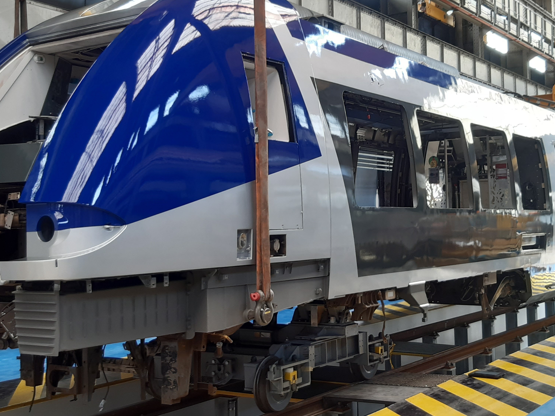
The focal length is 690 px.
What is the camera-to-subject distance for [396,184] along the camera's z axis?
23.2 feet

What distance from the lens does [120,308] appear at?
399 centimetres

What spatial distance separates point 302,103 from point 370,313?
98.5 inches

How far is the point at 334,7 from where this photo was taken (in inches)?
595

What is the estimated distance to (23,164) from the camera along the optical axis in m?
4.13

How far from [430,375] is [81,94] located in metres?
4.11

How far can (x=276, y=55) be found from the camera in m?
4.74

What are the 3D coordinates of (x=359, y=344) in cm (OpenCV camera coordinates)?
(71, 118, 594)

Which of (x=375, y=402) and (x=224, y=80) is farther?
(x=375, y=402)

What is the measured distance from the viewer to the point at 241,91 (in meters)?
4.37

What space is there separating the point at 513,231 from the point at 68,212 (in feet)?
18.9

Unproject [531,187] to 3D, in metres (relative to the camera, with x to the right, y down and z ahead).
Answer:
(3.37, -0.28, 9.10)

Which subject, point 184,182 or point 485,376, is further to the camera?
point 485,376

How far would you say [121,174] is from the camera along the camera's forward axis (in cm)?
364

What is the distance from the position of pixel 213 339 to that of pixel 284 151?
1.41m

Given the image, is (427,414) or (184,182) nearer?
(184,182)

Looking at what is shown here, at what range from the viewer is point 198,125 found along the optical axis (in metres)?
4.04

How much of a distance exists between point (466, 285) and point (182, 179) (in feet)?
16.2

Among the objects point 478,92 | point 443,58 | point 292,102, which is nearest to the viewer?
point 292,102

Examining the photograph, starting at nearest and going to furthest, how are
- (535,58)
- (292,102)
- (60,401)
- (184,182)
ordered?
1. (184,182)
2. (292,102)
3. (60,401)
4. (535,58)

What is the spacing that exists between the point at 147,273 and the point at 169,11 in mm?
1571

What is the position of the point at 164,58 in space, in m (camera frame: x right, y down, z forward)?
(-0.65, -0.86, 3.96)

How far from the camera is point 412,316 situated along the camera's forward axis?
9460mm
